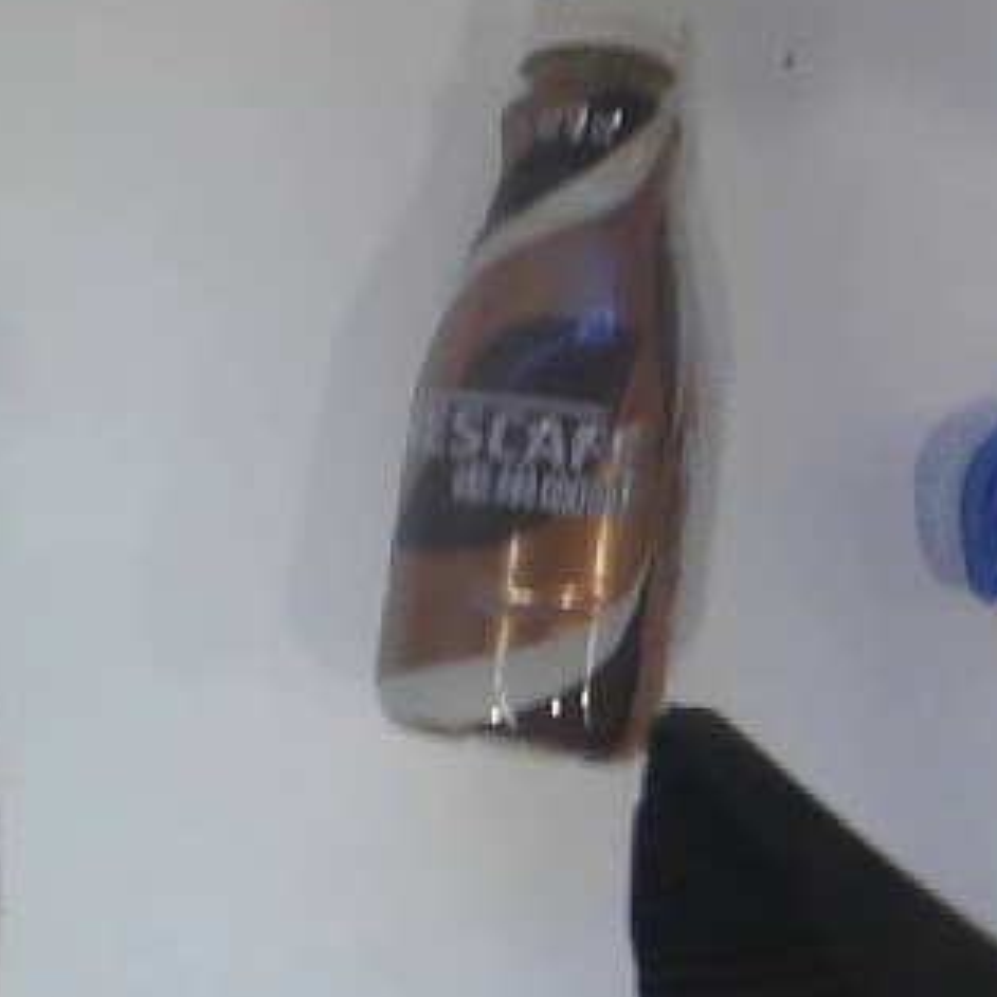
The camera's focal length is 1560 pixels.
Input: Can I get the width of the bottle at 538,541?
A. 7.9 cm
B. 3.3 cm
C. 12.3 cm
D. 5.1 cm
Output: D. 5.1 cm
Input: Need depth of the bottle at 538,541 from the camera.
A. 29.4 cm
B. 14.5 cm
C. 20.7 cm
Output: A. 29.4 cm
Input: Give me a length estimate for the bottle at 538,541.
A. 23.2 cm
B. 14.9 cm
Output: B. 14.9 cm
